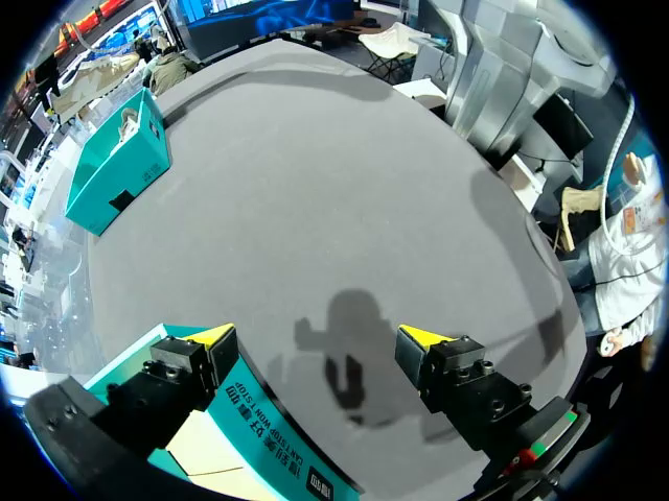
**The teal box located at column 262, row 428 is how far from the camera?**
18.1 centimeters.

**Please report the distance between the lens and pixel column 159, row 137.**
39.0 centimeters.

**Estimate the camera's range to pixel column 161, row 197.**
37.4 centimeters.

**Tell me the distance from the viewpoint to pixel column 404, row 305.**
29.5 centimeters.

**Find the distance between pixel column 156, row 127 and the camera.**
38.7 centimeters.

